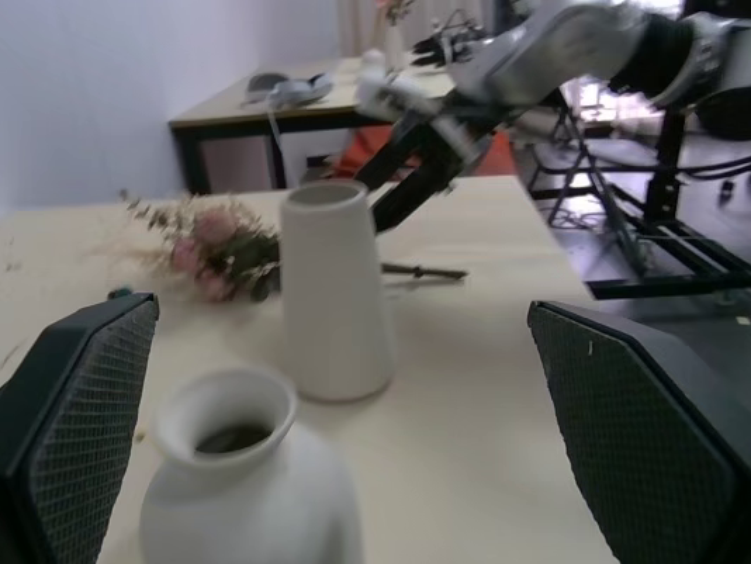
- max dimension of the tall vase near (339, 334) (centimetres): 14.8
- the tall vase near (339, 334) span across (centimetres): 6.5
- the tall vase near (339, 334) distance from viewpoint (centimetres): 36.2
